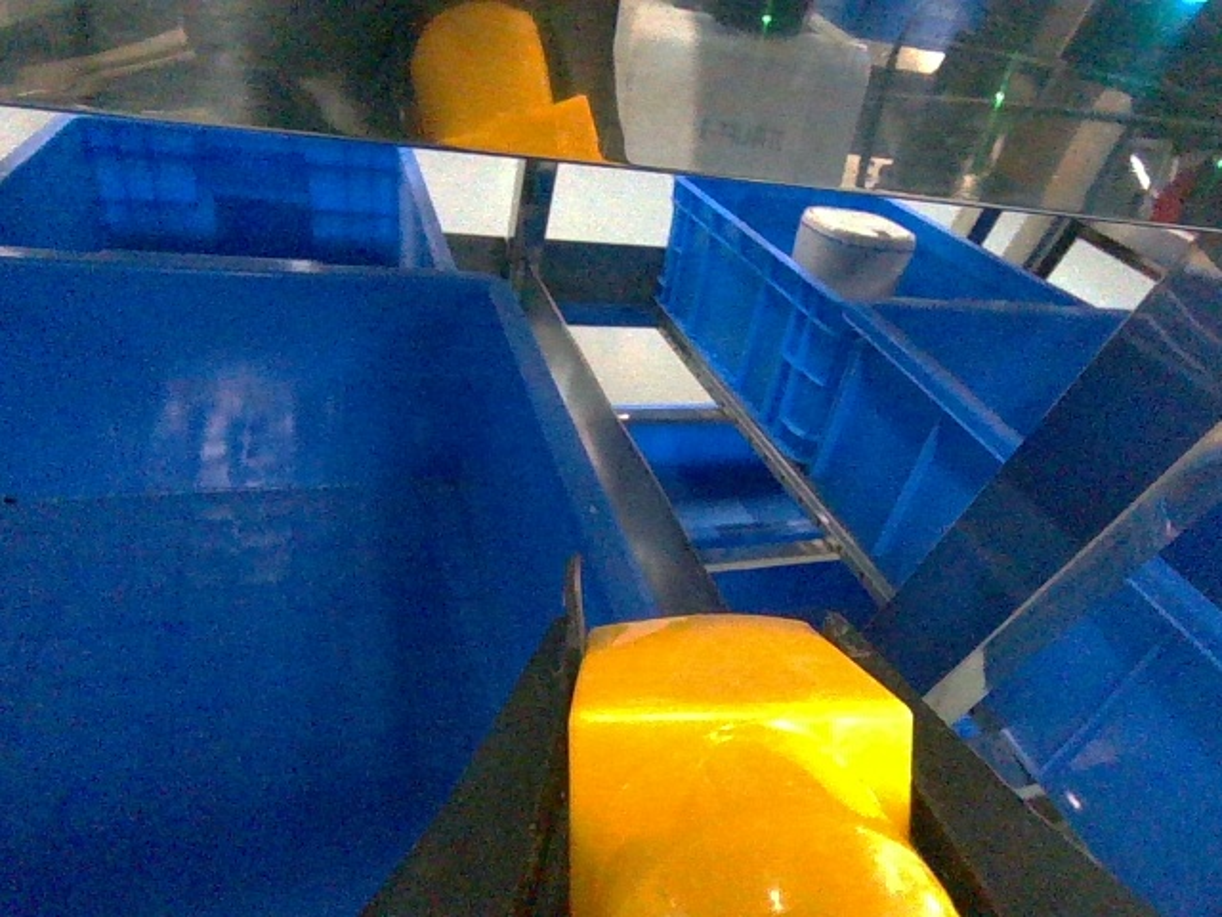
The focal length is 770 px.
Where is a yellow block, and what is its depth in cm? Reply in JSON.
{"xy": [736, 767], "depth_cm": 6.9}
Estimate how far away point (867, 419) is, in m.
0.624
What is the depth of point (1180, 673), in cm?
38.7
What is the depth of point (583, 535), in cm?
33.0
